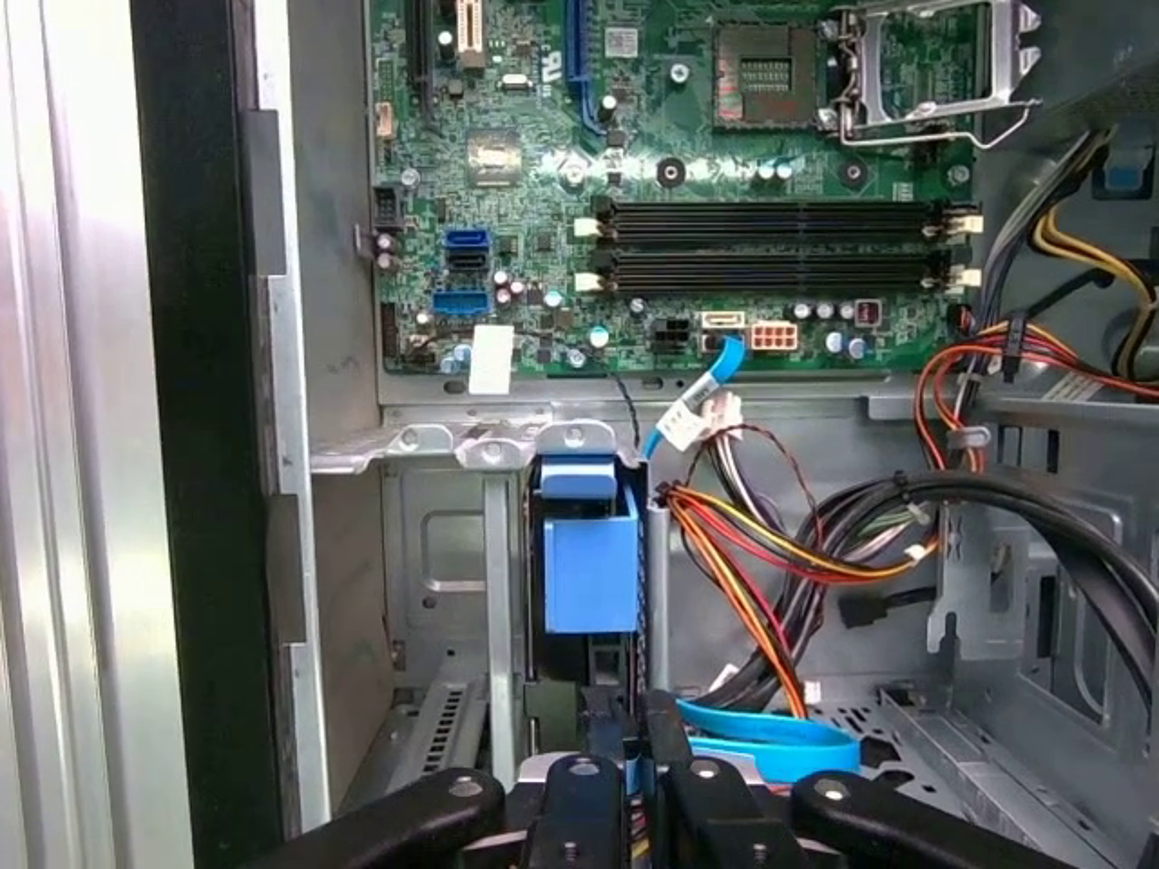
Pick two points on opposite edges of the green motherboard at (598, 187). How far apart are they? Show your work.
Physical size ≈ 24.2 cm
Endpoints: (375, 187), (969, 187)
Size in pixels = 969 − 375 = 594 px
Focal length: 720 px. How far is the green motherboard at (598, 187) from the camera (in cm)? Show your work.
Depth = focal length × physical size / size in pixels = 720 × 24.2 / 594 = 29.3 cm
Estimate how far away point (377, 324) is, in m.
0.294
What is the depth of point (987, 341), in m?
0.272
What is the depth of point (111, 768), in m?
0.327
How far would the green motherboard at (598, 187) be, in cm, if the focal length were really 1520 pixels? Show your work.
Depth = focal length × physical size / size in pixels = 1520 × 24.2 / 594 = 61.9 cm
